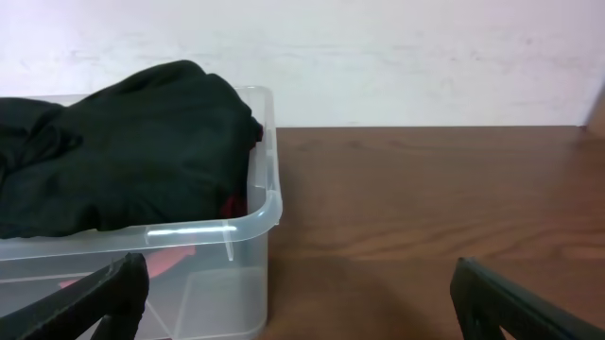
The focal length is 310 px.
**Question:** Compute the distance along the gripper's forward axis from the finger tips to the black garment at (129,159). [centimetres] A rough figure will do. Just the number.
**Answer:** 13

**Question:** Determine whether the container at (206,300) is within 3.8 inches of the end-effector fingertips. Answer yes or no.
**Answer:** No.

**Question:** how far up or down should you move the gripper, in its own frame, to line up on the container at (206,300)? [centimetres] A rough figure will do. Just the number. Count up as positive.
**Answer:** -11

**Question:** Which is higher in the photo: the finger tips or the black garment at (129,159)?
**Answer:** The black garment at (129,159).

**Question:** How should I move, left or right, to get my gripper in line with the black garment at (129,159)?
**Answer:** left

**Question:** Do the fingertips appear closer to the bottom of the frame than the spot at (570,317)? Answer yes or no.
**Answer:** No.

